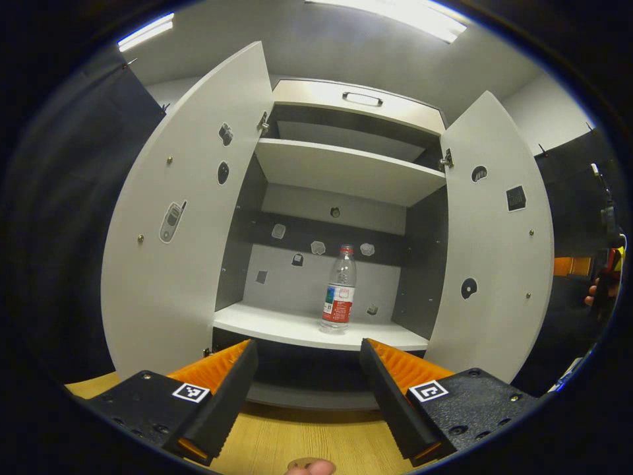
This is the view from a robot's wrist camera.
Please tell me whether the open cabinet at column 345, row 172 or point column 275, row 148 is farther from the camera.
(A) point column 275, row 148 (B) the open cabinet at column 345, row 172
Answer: B
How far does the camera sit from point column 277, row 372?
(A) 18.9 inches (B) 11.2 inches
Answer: A
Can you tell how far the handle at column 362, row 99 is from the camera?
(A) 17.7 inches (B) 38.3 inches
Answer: A
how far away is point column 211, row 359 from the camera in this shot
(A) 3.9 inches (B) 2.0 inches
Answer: A
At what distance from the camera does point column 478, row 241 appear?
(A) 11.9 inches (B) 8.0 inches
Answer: A
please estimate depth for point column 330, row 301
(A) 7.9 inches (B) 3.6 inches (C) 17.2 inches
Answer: C
